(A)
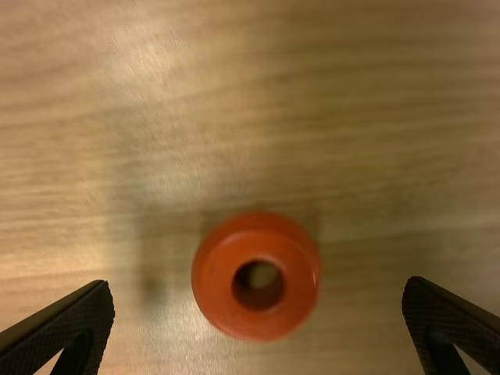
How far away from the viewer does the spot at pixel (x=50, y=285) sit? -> 4.4 inches
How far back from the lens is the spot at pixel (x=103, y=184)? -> 4.2 inches
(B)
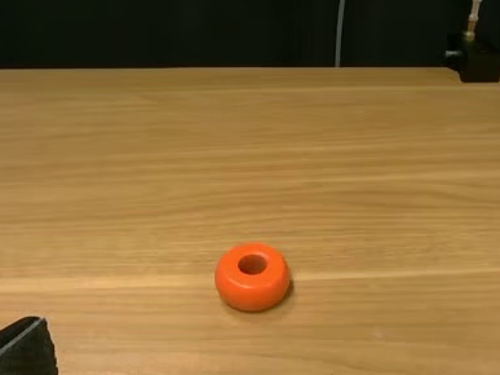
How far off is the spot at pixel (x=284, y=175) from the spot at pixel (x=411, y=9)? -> 15.1 inches
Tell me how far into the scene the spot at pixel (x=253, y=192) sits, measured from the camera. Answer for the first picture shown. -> 4.3 inches
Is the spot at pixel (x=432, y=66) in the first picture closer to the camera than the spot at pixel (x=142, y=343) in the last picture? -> yes
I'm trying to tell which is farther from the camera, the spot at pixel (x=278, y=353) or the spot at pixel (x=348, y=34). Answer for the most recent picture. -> the spot at pixel (x=348, y=34)
